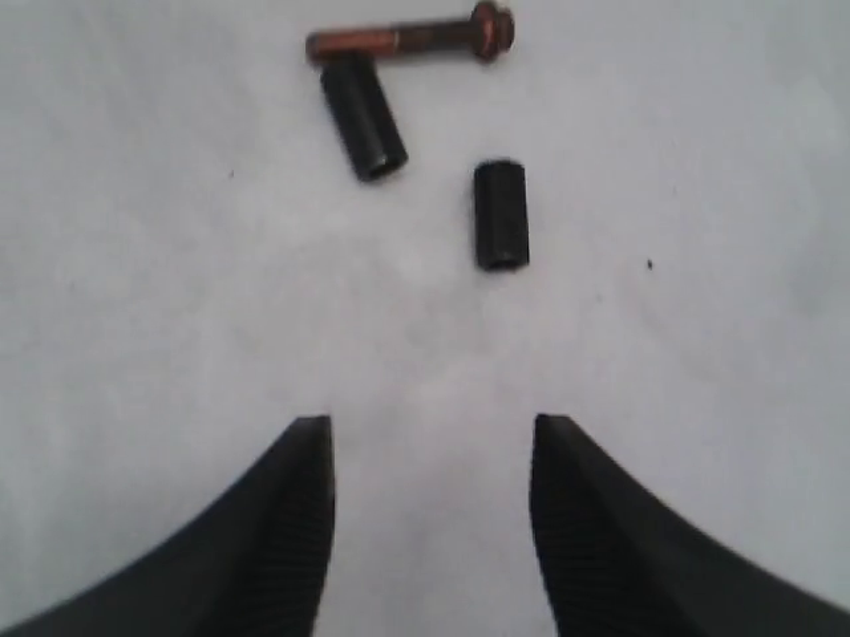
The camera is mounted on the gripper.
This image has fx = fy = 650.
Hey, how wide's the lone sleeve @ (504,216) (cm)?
~1.8 cm.
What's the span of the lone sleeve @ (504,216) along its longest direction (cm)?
~3.8 cm.
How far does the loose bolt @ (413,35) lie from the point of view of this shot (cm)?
~22.3 cm.
